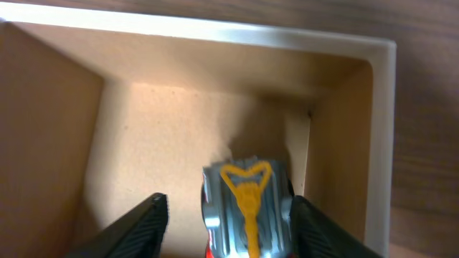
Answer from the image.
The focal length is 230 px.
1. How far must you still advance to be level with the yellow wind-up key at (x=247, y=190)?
2.3 centimetres
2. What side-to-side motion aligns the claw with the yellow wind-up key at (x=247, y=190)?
1.0 centimetres to the right
